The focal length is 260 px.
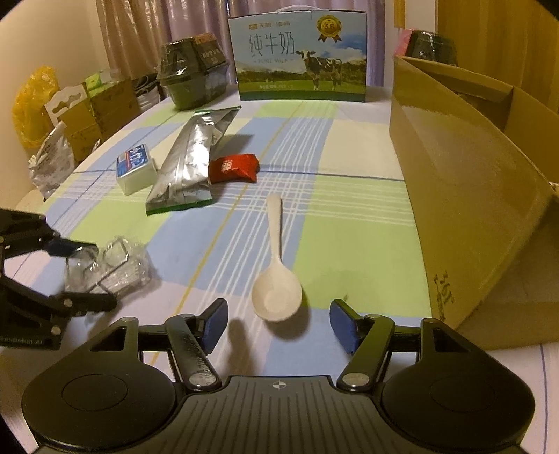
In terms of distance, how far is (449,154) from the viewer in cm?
13.3

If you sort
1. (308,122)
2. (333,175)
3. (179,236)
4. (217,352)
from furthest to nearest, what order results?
(308,122) → (333,175) → (179,236) → (217,352)

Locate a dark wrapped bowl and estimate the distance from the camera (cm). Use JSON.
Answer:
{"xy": [191, 75], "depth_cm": 43.5}

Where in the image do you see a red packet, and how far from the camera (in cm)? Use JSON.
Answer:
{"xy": [234, 168], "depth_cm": 28.4}

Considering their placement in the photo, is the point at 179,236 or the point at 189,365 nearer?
the point at 189,365

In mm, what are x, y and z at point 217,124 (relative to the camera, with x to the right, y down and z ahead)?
(-74, -143, 286)

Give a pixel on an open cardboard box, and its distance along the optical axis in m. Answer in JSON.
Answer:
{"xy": [471, 182], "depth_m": 0.106}

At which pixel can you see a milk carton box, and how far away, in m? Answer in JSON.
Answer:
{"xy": [302, 56], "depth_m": 0.403}

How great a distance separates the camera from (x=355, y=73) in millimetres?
406

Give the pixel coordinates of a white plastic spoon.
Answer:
[275, 279]

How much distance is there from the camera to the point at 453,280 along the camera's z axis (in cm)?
12.6

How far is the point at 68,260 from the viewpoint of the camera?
6.90 inches

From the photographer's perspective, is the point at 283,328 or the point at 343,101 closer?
the point at 283,328

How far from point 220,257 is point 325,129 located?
0.27 m

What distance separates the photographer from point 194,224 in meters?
0.25

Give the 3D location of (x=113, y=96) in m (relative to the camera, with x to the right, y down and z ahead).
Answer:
(-0.764, -0.681, 0.894)

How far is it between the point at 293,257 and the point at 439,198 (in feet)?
0.39

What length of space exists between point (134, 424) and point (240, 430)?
0.072 feet

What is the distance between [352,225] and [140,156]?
0.940 feet

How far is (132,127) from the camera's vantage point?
49.3cm

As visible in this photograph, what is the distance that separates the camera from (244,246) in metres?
0.22

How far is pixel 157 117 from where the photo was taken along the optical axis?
508 mm
